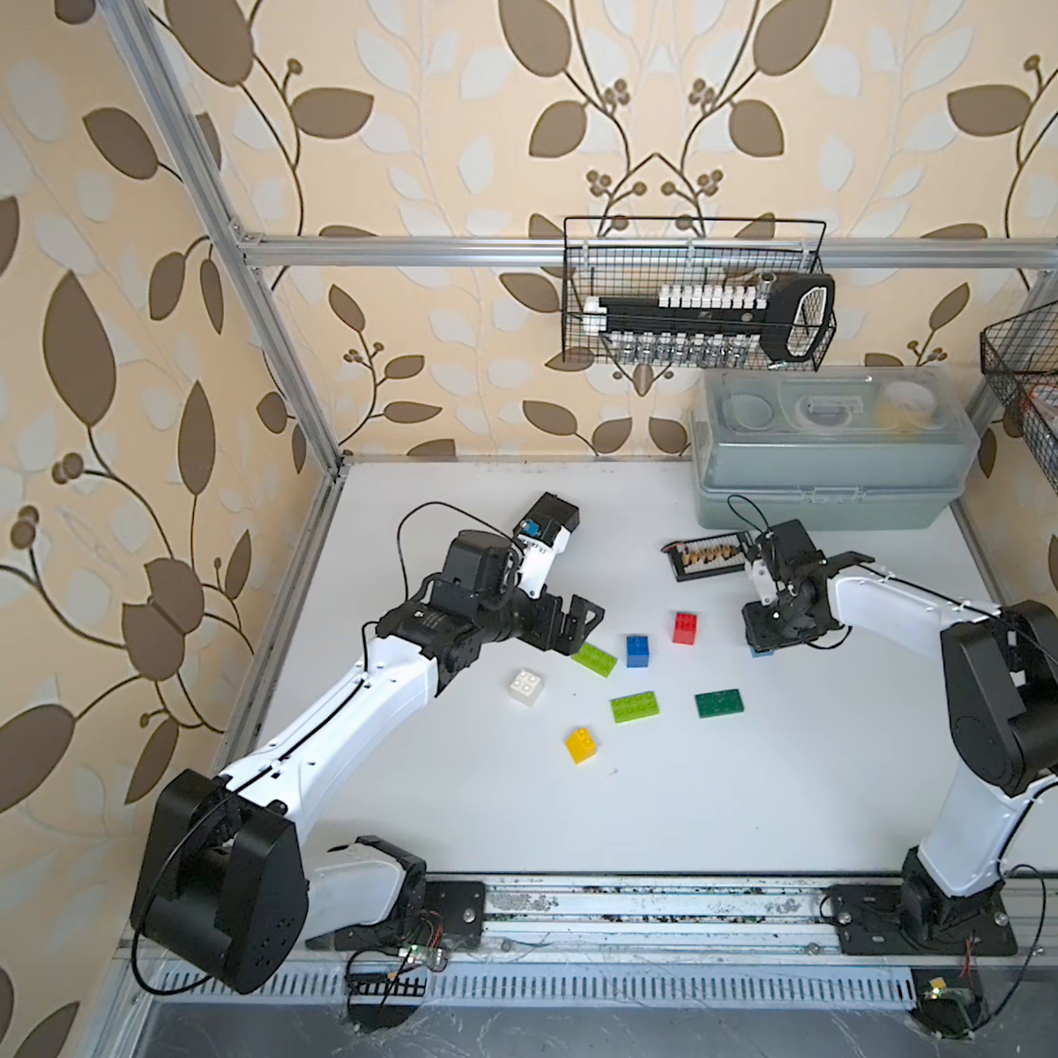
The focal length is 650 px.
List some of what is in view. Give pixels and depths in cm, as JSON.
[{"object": "yellow lego brick", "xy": [580, 740], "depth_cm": 86.9}, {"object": "white lego brick", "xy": [525, 687], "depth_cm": 90.4}, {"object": "lime lego brick", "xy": [634, 707], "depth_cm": 91.6}]
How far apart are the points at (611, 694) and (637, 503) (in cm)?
36.0
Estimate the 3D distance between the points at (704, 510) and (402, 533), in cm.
57.9
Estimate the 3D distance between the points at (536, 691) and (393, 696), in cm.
39.8
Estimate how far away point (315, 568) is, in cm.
108.7
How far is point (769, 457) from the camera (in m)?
0.998
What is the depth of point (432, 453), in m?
1.265
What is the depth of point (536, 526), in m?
0.732
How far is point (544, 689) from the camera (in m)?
0.942
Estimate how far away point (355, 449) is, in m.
1.261
